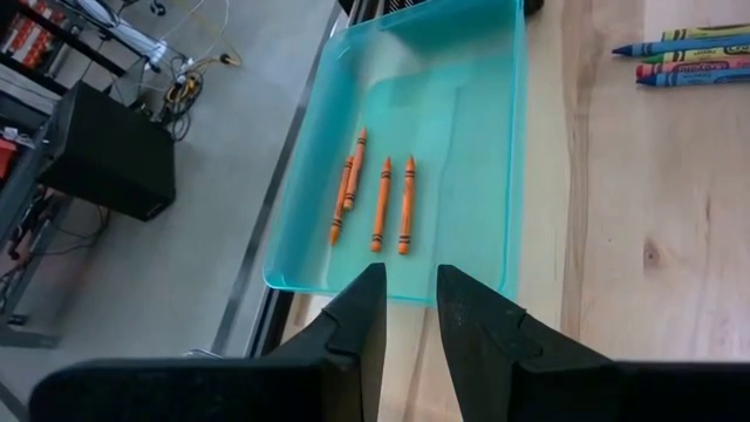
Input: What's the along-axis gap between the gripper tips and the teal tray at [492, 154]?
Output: ~0.212 meters
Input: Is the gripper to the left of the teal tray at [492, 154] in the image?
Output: yes
